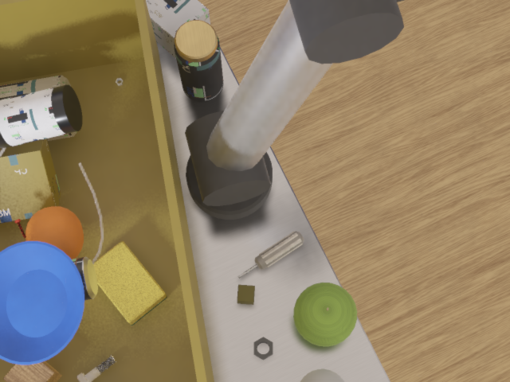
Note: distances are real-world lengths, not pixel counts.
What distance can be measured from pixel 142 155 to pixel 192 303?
13.42 inches

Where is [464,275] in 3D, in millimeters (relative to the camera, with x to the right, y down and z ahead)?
(458, 186, 1973)

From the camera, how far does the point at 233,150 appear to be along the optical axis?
42.58 inches

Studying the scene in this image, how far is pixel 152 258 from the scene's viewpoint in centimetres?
123.9

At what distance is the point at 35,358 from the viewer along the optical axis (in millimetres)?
1047

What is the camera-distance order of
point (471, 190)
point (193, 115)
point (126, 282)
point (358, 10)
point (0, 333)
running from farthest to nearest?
point (471, 190), point (193, 115), point (126, 282), point (0, 333), point (358, 10)

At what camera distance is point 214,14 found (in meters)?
2.153

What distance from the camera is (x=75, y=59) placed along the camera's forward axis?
128.5 cm

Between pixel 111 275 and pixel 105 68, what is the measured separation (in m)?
0.317

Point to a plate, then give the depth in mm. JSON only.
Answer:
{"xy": [37, 302], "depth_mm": 1079}

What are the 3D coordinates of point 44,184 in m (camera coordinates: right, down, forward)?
(-0.278, -0.009, 1.188)

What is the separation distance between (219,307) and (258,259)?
0.084 metres

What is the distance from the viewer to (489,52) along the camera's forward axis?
6.956ft

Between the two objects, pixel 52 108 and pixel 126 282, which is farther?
pixel 126 282

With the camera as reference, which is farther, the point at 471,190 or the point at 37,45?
the point at 471,190

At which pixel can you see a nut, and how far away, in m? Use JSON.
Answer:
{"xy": [258, 343], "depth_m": 1.195}

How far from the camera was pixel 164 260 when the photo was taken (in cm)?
123.8

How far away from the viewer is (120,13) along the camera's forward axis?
3.877 feet

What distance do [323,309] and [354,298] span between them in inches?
32.71
